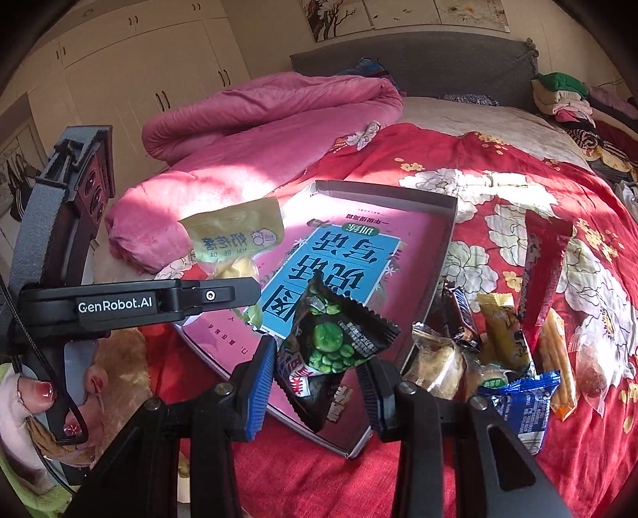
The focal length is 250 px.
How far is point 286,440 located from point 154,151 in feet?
3.167

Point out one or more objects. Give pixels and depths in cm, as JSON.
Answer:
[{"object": "pea packet", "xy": [330, 346], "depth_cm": 9.4}]

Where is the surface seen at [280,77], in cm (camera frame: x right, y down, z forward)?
(-13.8, -77.9, 69.9)

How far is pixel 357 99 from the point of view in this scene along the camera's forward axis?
703mm

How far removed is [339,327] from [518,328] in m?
0.134

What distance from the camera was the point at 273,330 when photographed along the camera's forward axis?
0.757ft

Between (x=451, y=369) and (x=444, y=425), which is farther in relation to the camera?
(x=451, y=369)

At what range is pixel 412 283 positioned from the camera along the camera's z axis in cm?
22.8

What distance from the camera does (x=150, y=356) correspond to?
0.256 m

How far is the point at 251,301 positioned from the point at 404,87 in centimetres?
208.5

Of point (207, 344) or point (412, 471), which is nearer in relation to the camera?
point (412, 471)

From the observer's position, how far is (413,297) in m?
0.216

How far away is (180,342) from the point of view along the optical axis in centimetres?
24.4

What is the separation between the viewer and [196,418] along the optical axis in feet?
0.200

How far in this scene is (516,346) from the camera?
124 mm

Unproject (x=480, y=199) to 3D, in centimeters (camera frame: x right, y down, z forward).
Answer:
(23.9, -11.5, 28.4)

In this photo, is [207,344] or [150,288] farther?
[207,344]

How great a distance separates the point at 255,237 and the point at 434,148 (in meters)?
0.509
